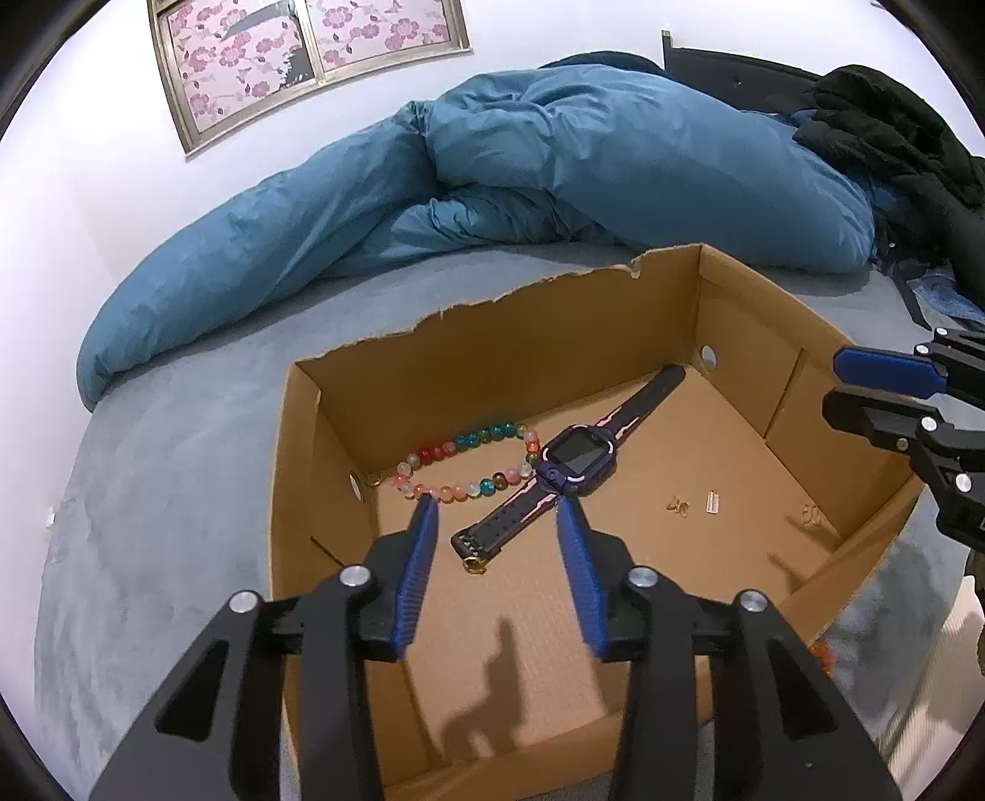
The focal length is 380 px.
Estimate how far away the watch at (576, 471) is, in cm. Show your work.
Physical size ≈ 4.1 cm
Edges: (551, 440), (592, 490)
Size in pixels = √((592 − 551)² + (490 − 440)²) = 65 px
Depth = focal length × physical size ÷ size in pixels = 380 × 4.1 ÷ 65 = 24.0 cm
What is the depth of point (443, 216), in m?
0.479
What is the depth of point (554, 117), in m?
0.319
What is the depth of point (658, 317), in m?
0.247
